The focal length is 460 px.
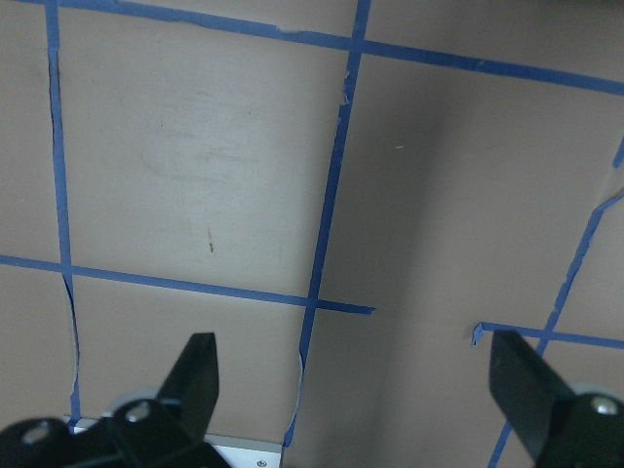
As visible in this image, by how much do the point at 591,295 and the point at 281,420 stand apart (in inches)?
13.68

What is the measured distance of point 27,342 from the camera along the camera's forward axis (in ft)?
1.557

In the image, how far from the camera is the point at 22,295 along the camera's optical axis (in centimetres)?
45.3

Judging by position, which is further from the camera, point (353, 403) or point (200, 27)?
point (353, 403)

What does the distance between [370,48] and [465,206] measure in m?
0.160

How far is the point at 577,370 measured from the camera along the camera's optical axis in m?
0.475

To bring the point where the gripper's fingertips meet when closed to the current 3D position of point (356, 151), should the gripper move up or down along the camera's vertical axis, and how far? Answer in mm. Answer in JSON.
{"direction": "up", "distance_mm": 108}

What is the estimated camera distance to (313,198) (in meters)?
0.408

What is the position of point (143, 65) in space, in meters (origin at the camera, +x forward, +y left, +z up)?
(0.368, 0.142, 0.135)

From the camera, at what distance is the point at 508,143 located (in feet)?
1.271

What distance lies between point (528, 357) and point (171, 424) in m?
0.092

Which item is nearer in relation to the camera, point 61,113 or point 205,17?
point 205,17

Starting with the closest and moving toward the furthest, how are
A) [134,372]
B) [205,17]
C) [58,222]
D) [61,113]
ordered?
[205,17] < [61,113] < [58,222] < [134,372]

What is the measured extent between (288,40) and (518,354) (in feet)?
1.014

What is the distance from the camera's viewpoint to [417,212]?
41.2 centimetres

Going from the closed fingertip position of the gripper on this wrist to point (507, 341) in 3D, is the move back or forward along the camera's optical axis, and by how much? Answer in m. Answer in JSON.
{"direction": "back", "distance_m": 0.027}

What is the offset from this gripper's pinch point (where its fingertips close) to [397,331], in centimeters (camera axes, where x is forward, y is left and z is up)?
(30.2, -6.7, -6.2)

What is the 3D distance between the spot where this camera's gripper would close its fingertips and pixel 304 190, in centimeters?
25.9

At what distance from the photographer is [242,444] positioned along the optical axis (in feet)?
1.700

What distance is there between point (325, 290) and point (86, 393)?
11.56 inches

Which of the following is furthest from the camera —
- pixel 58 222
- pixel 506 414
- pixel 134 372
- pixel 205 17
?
pixel 134 372

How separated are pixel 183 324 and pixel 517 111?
36.8cm

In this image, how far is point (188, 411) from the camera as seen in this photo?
11.4cm

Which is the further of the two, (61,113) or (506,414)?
(61,113)

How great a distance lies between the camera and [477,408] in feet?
1.631

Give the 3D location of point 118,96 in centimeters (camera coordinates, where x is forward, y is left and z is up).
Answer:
(37.7, 16.7, 11.3)

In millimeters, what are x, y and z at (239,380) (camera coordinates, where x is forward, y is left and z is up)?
(488, 86, -159)
